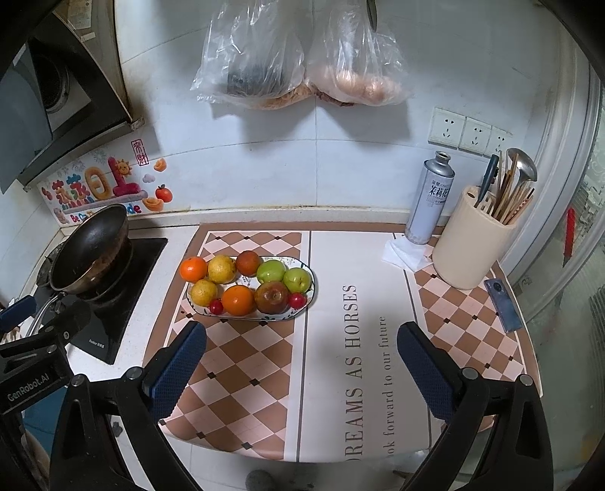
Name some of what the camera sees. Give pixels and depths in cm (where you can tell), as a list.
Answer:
- reddish apple (271, 297): 39.8 cm
- phone (503, 304)
- dark red fruit (248, 262): 46.1 cm
- black wok (90, 249)
- spray can (429, 198): 46.0 cm
- oval patterned plate (304, 266)

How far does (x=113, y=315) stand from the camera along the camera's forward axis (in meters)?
0.43

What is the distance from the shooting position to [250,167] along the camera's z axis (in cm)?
52.2

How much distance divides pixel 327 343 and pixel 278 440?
0.20 m

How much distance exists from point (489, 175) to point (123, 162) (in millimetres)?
908

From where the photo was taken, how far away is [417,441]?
0.846 feet

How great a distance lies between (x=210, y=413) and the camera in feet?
1.02

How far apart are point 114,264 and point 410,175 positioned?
29.61 inches

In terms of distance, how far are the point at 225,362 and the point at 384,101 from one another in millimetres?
532

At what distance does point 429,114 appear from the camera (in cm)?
38.2

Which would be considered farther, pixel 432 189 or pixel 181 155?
pixel 181 155

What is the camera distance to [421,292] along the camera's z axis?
1.514ft

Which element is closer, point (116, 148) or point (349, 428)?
point (349, 428)

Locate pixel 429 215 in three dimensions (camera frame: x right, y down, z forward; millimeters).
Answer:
(303, -97, 490)

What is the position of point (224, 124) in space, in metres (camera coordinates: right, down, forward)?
(-0.169, -0.290, 0.436)

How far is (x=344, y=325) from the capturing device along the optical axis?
423 millimetres

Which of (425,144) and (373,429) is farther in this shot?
(425,144)

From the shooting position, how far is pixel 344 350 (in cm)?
38.9
